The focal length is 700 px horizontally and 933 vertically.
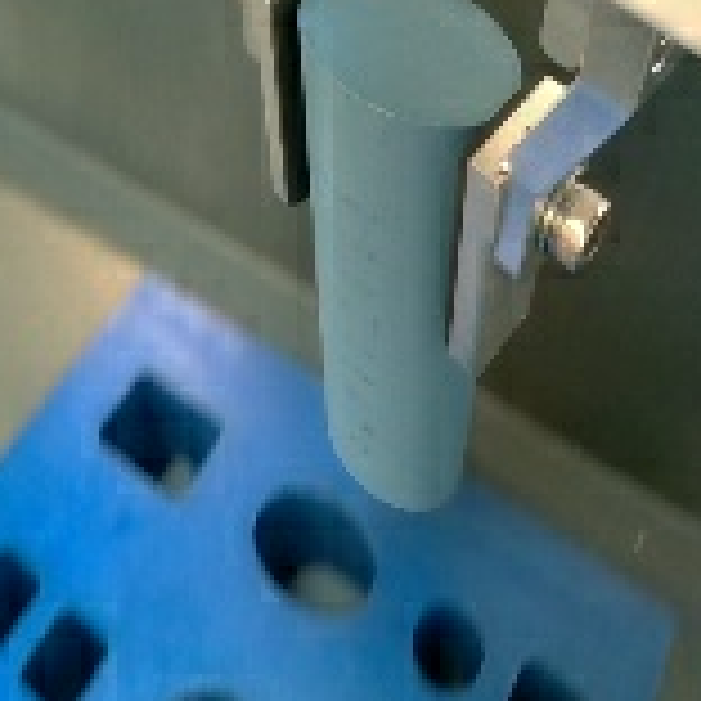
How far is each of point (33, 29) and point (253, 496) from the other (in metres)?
0.261

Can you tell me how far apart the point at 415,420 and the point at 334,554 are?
127 millimetres

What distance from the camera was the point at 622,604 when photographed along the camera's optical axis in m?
0.226

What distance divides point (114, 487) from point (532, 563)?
0.498 feet

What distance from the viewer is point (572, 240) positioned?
4.23 inches

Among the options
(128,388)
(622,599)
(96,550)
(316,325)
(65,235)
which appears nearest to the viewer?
(622,599)

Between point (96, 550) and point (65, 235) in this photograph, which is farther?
point (65, 235)

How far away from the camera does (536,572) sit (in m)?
0.233

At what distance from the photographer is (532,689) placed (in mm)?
227

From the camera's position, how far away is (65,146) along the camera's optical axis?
0.434 meters

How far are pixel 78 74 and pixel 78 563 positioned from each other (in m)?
0.227

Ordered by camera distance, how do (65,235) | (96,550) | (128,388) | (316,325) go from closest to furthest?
1. (96,550)
2. (128,388)
3. (316,325)
4. (65,235)

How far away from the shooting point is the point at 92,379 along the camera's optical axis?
283 mm

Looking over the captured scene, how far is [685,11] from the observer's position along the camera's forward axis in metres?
0.075

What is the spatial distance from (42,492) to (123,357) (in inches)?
2.03

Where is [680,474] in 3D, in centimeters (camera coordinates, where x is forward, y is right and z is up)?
(28.3, 13.5, -3.8)

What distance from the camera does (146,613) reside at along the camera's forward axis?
235mm

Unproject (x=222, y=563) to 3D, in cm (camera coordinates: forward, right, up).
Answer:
(24.2, -4.4, -5.6)

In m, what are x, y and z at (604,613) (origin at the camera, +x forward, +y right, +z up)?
(0.225, 0.083, -0.064)

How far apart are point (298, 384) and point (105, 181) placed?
20.6 cm

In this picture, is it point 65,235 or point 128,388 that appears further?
point 65,235

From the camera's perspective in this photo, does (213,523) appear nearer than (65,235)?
Yes

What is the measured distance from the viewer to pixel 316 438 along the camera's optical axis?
26.4 centimetres
